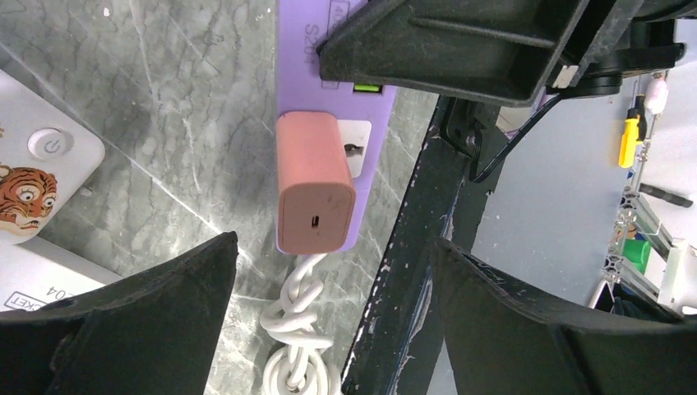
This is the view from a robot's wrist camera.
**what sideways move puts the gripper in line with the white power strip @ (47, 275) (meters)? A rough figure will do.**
0.13 m to the left.

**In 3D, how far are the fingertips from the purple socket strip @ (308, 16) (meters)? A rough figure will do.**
~0.08 m.

